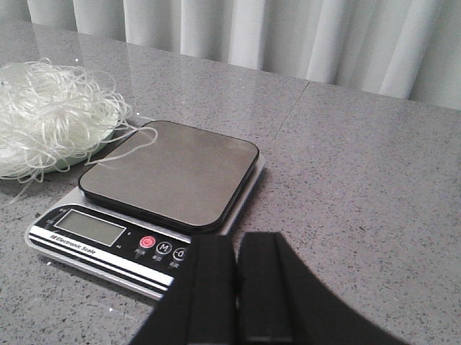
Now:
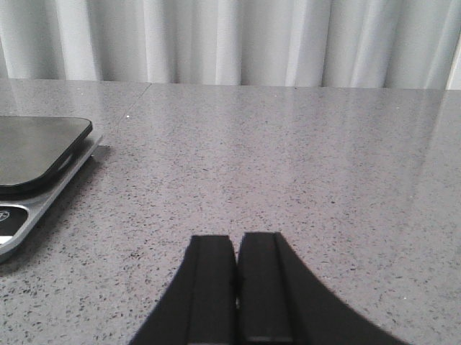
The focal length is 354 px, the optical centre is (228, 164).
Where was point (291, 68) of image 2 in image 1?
out of view
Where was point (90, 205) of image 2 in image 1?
hidden
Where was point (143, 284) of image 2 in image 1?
out of view
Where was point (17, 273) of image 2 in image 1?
hidden
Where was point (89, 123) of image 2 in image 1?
[257, 151]
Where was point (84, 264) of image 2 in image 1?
hidden
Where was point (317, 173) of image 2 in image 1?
out of view
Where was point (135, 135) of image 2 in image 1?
[291, 158]
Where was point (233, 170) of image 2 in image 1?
[392, 237]
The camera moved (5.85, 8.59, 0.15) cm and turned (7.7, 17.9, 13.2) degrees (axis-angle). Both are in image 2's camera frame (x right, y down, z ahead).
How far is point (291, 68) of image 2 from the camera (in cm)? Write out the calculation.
Match in image 1: out of view, so can't triangulate
Depth by eye ~ 68.5 cm
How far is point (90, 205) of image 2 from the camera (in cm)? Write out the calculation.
Match in image 1: hidden, so can't triangulate
Depth by eye ~ 29.7 cm
